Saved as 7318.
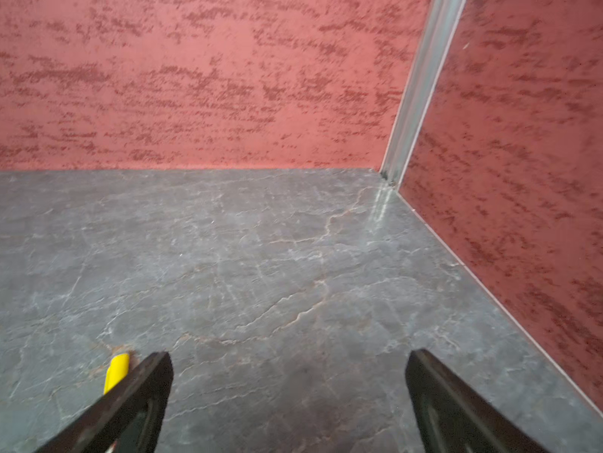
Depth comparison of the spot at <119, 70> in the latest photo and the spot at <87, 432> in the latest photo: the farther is the spot at <119, 70> in the latest photo.
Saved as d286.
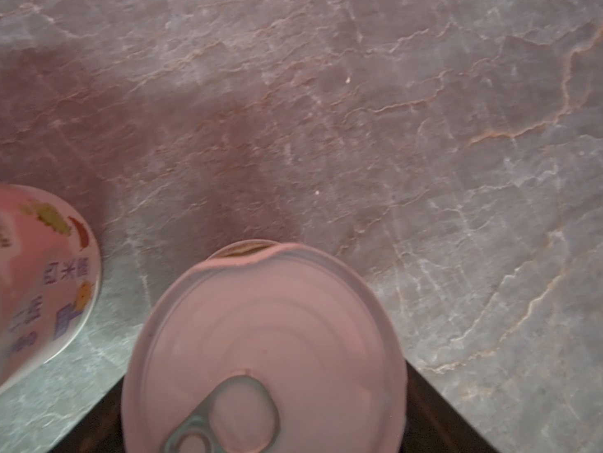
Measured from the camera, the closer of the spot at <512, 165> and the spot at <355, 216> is the spot at <355, 216>.
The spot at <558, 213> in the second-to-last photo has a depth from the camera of 283 millimetres.
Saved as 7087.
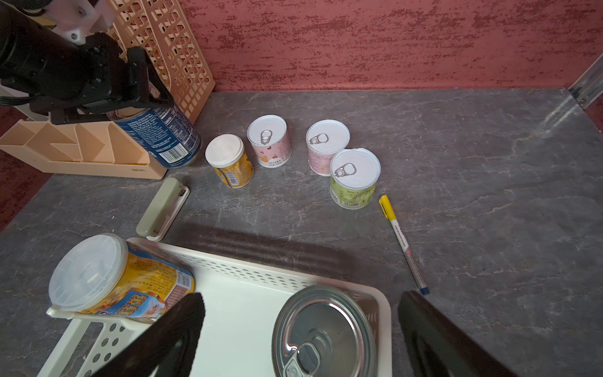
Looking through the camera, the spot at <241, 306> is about 298 millimetres away.
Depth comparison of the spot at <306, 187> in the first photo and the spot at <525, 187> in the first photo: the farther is the spot at <306, 187> in the first photo.
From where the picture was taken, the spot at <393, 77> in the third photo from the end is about 445 millimetres away.
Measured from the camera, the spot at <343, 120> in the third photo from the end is 469 millimetres away.
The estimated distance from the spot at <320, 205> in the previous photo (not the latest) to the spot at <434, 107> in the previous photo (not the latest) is 90 millimetres.
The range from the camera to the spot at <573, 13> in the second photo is 205 millimetres.
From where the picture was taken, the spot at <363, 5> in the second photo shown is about 161 millimetres away.
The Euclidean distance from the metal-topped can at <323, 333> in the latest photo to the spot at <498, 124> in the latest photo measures 488 millimetres.
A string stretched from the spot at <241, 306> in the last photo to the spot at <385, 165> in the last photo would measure 325 millimetres.
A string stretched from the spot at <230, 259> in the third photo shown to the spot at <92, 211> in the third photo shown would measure 378 millimetres.
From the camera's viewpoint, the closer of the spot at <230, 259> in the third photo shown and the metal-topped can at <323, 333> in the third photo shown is the metal-topped can at <323, 333> in the third photo shown.
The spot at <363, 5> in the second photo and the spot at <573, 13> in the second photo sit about 155 millimetres from each other.
